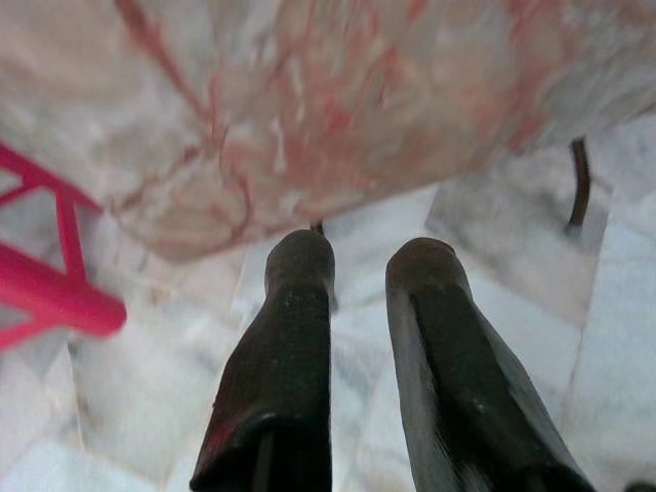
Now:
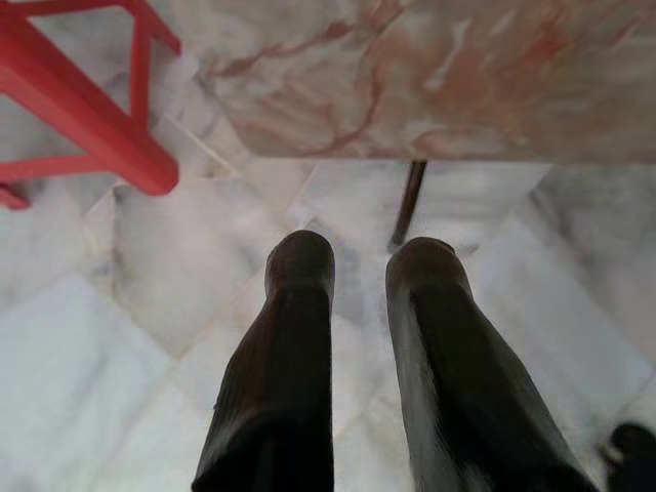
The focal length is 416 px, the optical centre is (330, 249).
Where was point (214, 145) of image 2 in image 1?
[151, 275]
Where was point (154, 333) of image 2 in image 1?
[135, 466]
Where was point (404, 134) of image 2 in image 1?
[282, 209]
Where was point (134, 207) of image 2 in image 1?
[90, 354]
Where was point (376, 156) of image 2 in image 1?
[271, 232]
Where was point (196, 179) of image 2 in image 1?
[142, 310]
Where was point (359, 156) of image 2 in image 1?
[257, 237]
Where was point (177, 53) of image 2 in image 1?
[100, 211]
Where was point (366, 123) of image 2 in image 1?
[249, 210]
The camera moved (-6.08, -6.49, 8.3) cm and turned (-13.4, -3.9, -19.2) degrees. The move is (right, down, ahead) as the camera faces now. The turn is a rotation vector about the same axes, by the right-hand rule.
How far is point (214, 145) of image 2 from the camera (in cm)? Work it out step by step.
Match in image 1: (151, 275)
Lens distortion: small
With the camera's turn undone = (151, 275) rotated by (13.4, 3.9, 19.2) degrees = (196, 123)
Disparity in y = 123 - 145 = -22 px
Pixels from centre = 123 - 249 = -126 px
Depth = (focal length × move down - pixels from centre × move ahead) / disparity = (416 × (-6.49) - (-126) × 8.3) / (-22) = (-2699.84 - (-1045.8)) / (-22) = -1654.04 / (-22) = 75.2 cm
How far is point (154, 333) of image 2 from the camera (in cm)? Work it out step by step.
Match in image 1: (135, 466)
Lens distortion: small
With the camera's turn undone = (135, 466) rotated by (13.4, 3.9, 19.2) degrees = (141, 289)
Disparity in y = 289 - 333 = -44 px
Pixels from centre = 289 - 249 = 40 px
Depth = (focal length × move down - pixels from centre × move ahead) / disparity = (416 × (-6.49) - 40 × 8.3) / (-44) = (-2699.84 - 332) / (-44) = -3031.84 / (-44) = 68.9 cm
